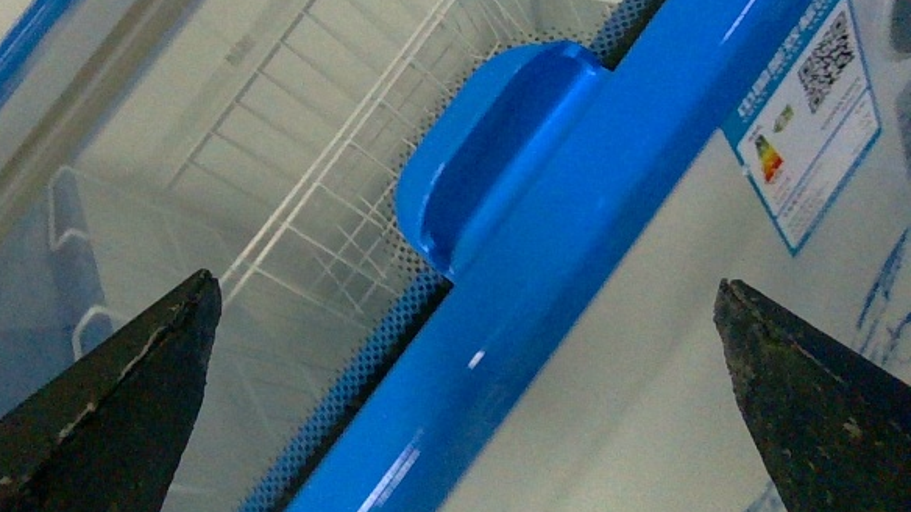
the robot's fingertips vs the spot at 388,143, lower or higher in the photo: lower
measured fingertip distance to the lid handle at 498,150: 87 millimeters
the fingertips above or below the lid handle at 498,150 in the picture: below
